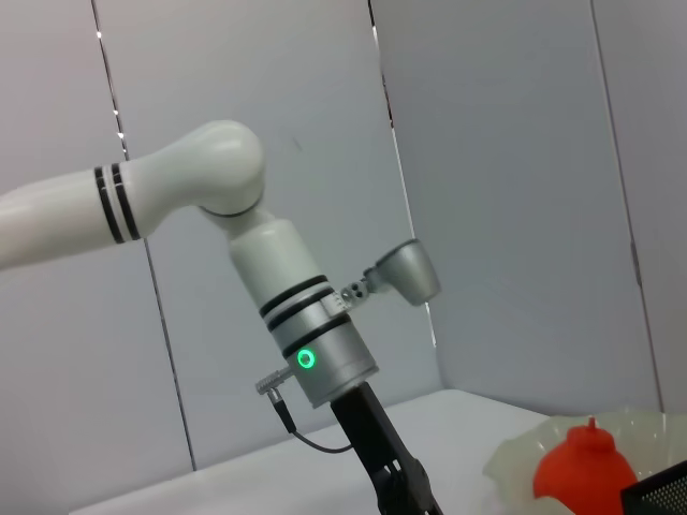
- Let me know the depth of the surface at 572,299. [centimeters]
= 78.4
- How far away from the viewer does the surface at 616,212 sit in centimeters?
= 70.5
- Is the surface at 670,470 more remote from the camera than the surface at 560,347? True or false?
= false
